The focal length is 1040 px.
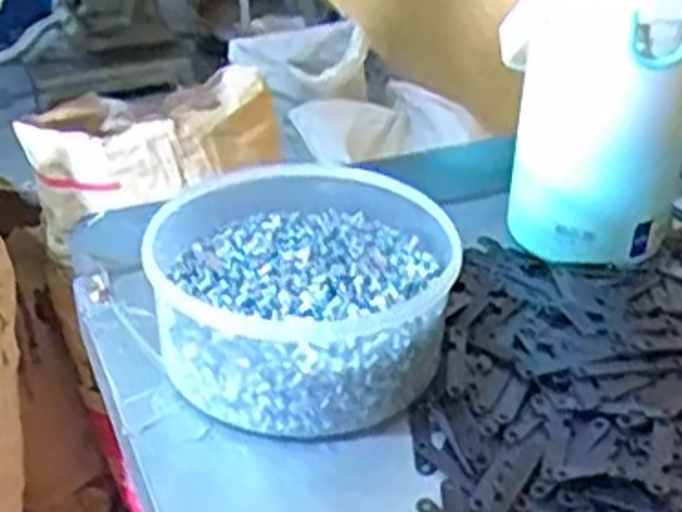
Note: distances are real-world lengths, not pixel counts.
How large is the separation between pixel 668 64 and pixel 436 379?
198 millimetres

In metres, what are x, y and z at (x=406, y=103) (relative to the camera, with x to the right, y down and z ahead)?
(0.148, -0.344, 2.343)

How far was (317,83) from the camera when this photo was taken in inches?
89.31

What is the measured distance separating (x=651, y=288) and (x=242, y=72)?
96.9 cm

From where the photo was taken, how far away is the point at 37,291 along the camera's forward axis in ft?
4.941

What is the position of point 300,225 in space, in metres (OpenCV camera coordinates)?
(-0.022, -0.016, 0.557)

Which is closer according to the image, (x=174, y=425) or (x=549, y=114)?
(x=174, y=425)

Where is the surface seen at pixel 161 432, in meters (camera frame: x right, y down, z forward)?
(-0.084, 0.083, 0.483)

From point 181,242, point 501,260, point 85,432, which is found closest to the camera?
point 181,242

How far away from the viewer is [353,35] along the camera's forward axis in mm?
2325

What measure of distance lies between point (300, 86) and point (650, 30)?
1.782m

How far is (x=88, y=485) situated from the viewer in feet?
5.195

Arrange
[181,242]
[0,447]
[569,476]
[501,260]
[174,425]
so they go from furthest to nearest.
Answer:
[0,447]
[501,260]
[181,242]
[174,425]
[569,476]

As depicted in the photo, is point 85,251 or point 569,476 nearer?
point 569,476

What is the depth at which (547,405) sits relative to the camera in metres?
0.483

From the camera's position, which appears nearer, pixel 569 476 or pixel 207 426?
pixel 569 476

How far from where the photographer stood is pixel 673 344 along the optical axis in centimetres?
51.3

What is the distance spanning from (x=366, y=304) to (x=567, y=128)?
6.56 inches

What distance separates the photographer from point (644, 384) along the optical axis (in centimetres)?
48.5

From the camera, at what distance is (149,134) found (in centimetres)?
123.8

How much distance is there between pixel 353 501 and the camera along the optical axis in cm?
45.2

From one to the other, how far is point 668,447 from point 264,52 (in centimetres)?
222.2

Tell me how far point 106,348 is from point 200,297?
74mm
